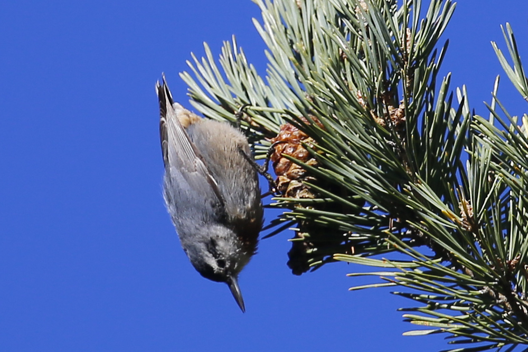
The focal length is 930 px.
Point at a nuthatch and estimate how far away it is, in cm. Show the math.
Location: (209, 191)
Edge pixels: (163, 76), (244, 310)
Size in pixels = √((244 - 163)² + (310 - 76)²) = 248 px
Actual size ≈ 13.4 cm
Depth = focal length · actual size / size in pixels = 930 · 13.4 / 248 = 50.2 cm
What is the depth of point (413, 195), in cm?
31.6
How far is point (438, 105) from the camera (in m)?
0.32
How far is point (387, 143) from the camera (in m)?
0.32
